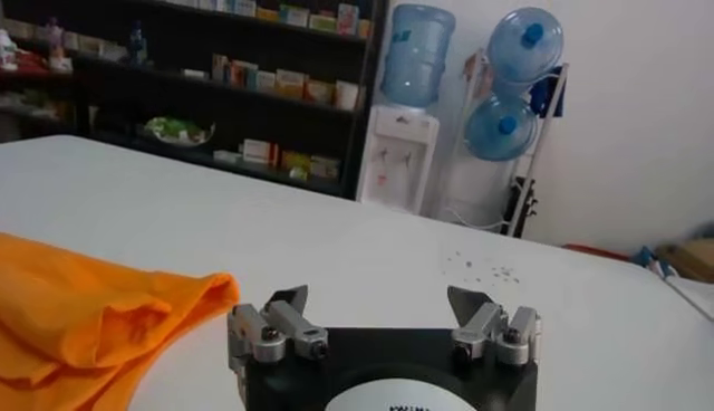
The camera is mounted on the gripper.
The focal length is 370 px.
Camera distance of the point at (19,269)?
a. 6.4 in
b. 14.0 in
b
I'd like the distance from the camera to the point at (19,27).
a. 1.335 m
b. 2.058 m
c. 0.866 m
b
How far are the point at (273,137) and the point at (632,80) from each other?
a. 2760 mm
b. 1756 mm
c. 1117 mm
b
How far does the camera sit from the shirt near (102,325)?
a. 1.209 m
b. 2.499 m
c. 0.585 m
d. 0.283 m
d
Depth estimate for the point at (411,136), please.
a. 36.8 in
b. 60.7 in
b
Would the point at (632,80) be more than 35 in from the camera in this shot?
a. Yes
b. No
a
